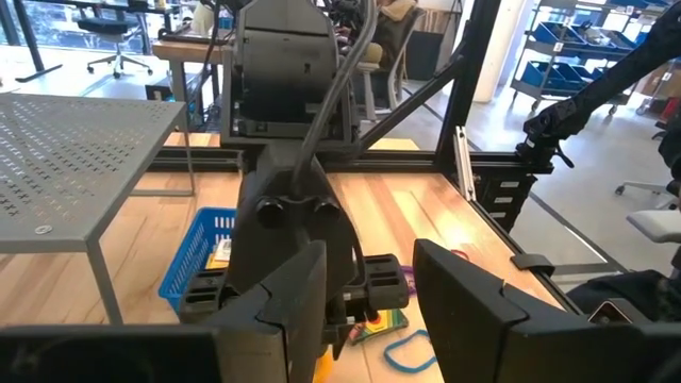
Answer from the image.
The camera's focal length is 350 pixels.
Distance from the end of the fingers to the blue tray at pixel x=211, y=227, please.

Around 38.9 cm

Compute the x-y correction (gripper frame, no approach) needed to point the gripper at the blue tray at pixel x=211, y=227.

Left: 18.4 cm, then down: 13.9 cm

